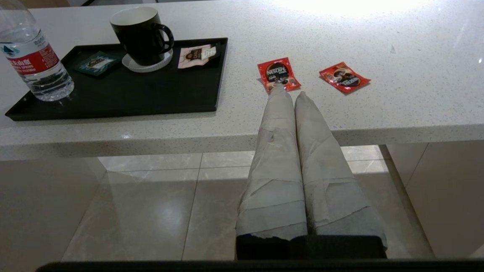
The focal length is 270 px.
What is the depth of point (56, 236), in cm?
109.8
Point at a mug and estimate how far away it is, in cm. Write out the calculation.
Location: (135, 22)
Edge pixels: (123, 46), (160, 22)
Apparent span = sqrt((160 - 123)^2 + (46 - 22)^2) = 44 px
True span ≈ 8.7 cm
Depth = focal length * true span / apparent span = 270 * 8.7 / 44 = 53.4 cm
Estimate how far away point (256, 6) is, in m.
0.81
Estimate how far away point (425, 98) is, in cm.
47.5
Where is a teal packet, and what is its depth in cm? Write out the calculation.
Location: (101, 61)
Edge pixels: (82, 72), (112, 55)
Apparent span = sqrt((112 - 82)^2 + (72 - 55)^2) = 34 px
True span ≈ 7.2 cm
Depth = focal length * true span / apparent span = 270 * 7.2 / 34 = 57.2 cm
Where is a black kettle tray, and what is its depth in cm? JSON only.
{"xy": [124, 92], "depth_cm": 50.8}
